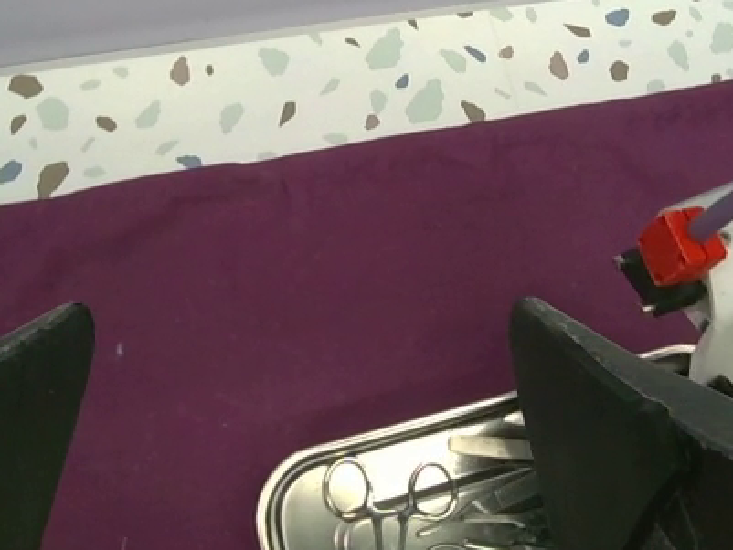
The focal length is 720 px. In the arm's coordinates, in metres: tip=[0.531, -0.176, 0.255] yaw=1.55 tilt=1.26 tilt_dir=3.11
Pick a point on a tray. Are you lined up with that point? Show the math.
Tray: at (311, 547)
Spot straight below the gripper: (307, 426)
Gap right in the picture ≈ 0.002 m
Gap up in the picture ≈ -0.056 m
Picture right, in the arm's axes = (cos(yaw), sin(yaw)) = (cos(1.55), sin(1.55)) = (0.021, 1.000)
Picture up, in the arm's axes = (-sin(yaw), cos(yaw)) = (-1.000, 0.021)
Move = gap right * picture right + gap up * picture up = 0.002 * (0.021, 1.000) + (-0.056) * (-1.000, 0.021) = (0.056, 0.001) m
New position = tip + move = (0.531, -0.176) + (0.056, 0.001) = (0.587, -0.175) m
Length of the move = sqrt(0.056^2 + 0.001^2) = 0.056 m
Lined up (within 0.02 m)? 0.056 >= 0.02, so no
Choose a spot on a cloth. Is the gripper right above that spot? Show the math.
Cloth: at (289, 304)
Spot straight below the gripper: (307, 426)
Gap right in the picture ≈ -0.010 m
Gap up in the picture ≈ 0.064 m
Picture right, in the arm's axes = (cos(yaw), sin(yaw)) = (cos(1.55), sin(1.55)) = (0.021, 1.000)
Picture up, in the arm's axes = (-sin(yaw), cos(yaw)) = (-1.000, 0.021)
Move = gap right * picture right + gap up * picture up = -0.010 * (0.021, 1.000) + 0.064 * (-1.000, 0.021) = (-0.064, -0.009) m
New position = tip + move = (0.531, -0.176) + (-0.064, -0.009) = (0.467, -0.185) m
Length of the move = sqrt((-0.064)^2 + (-0.009)^2) = 0.065 m
Lined up (within 0.02 m)? 0.065 >= 0.02, so no
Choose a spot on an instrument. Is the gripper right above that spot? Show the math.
Instrument: at (362, 510)
Spot straight below the gripper: (307, 426)
Gap right in the picture ≈ 0.028 m
Gap up in the picture ≈ -0.039 m
Picture right, in the arm's axes = (cos(yaw), sin(yaw)) = (cos(1.55), sin(1.55)) = (0.021, 1.000)
Picture up, in the arm's axes = (-sin(yaw), cos(yaw)) = (-1.000, 0.021)
Move = gap right * picture right + gap up * picture up = 0.028 * (0.021, 1.000) + (-0.039) * (-1.000, 0.021) = (0.040, 0.027) m
New position = tip + move = (0.531, -0.176) + (0.040, 0.027) = (0.571, -0.149) m
Length of the move = sqrt(0.040^2 + 0.027^2) = 0.048 m
Lined up (within 0.02 m)? 0.048 >= 0.02, so no
